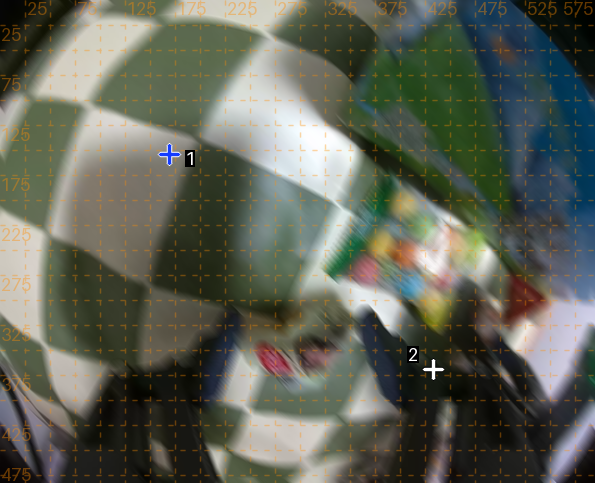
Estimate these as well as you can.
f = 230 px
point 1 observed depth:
10cm
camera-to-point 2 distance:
6cm
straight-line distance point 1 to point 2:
15cm
